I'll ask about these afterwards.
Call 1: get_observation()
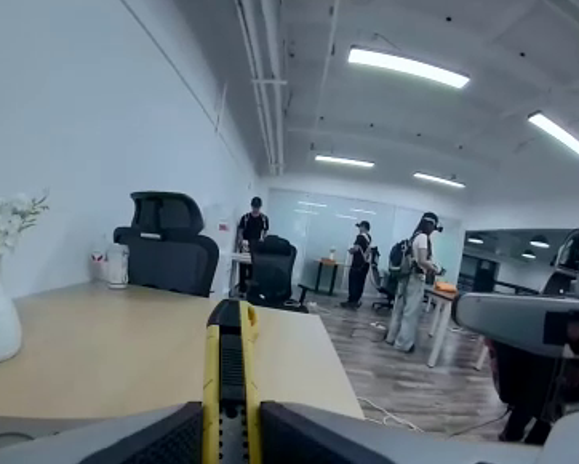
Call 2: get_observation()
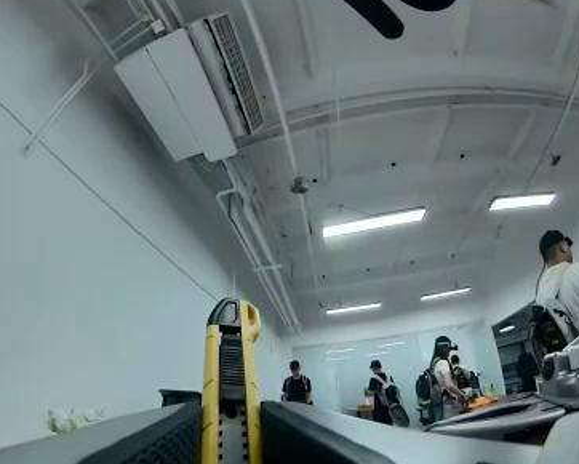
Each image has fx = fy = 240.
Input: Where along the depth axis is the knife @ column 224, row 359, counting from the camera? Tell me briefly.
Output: Estimated at 0.11 m.
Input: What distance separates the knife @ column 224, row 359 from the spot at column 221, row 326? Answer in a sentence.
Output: The distance is about 0.02 m.
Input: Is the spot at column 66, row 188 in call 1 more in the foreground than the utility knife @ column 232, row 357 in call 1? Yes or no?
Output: No
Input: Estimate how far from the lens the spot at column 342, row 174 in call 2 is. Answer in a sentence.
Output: It's 3.34 m away.
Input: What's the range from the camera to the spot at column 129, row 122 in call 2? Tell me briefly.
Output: Roughly 1.60 m from the viewpoint.
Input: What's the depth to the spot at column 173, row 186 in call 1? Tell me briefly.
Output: Around 1.61 m.
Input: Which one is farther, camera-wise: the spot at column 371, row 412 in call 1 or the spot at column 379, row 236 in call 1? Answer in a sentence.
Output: That's the spot at column 379, row 236 in call 1.
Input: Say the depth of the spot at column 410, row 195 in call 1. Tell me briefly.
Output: Around 5.18 m.
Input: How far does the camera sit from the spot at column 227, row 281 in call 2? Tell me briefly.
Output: Estimated at 2.96 m.
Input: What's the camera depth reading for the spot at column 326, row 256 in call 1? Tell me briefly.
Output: Close to 5.05 m.
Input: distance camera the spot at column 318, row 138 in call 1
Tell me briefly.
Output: 5.14 m.
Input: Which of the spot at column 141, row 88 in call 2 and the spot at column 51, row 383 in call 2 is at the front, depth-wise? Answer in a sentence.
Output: The spot at column 51, row 383 in call 2 is closer.
